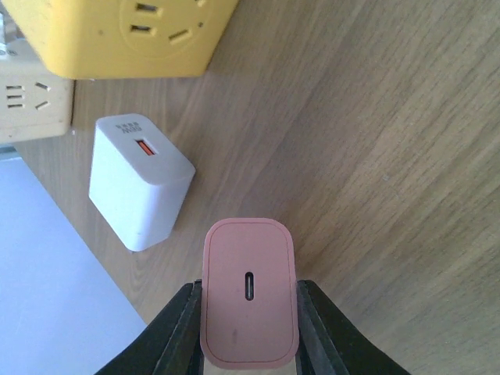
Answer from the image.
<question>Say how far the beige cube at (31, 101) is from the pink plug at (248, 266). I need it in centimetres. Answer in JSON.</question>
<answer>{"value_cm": 18.1}</answer>
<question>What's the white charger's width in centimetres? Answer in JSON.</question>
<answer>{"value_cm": 5.6}</answer>
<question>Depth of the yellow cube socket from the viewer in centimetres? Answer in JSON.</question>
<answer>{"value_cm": 8.7}</answer>
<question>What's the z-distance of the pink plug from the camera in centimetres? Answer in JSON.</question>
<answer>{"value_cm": 9.0}</answer>
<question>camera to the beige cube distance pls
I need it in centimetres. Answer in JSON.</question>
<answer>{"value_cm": 18.6}</answer>
